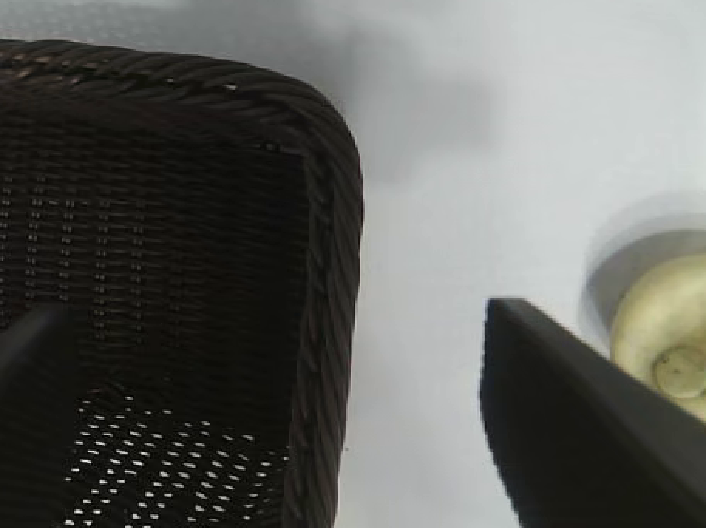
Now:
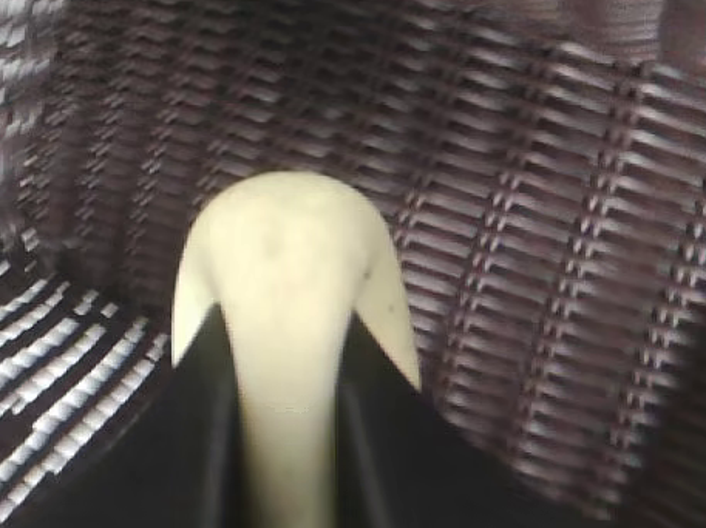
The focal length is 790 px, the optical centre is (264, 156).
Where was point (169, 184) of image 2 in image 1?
[13, 265]
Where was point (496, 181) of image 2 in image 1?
[181, 220]
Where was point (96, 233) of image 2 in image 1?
out of view
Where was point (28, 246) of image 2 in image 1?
out of view
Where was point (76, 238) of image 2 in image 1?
out of view
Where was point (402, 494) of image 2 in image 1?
on the gripper
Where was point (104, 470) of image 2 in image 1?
on the gripper
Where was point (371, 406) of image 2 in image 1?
on the gripper
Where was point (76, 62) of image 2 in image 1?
out of view
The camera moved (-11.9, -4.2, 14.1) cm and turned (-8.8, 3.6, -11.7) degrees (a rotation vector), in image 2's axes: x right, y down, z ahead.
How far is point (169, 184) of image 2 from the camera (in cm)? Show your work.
Same point in image 1: (13, 265)
Lens distortion: small
Without the rotation = (13, 265) rotated by (8.8, -3.6, 11.7) degrees = (-46, 86)
Disparity in x = -46 - 169 = -215 px
Pixels from centre = -46 - 264 = -310 px
Depth = (focal length · move right - pixels from centre · move ahead) / disparity = (790 · (-11.9) - (-310) · 14.1) / (-215) = (-9401 - (-4371)) / (-215) = -5030 / (-215) = 23.4 cm
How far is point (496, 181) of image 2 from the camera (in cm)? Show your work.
Same point in image 1: (181, 220)
Lens distortion: small
Without the rotation = (181, 220) rotated by (8.8, -3.6, 11.7) degrees = (132, 76)
Disparity in x = 132 - 496 = -364 px
Pixels from centre = 132 - 264 = -132 px
Depth = (focal length · move right - pixels from centre · move ahead) / disparity = (790 · (-11.9) - (-132) · 14.1) / (-364) = (-9401 - (-1861.2)) / (-364) = -7539.8 / (-364) = 20.7 cm
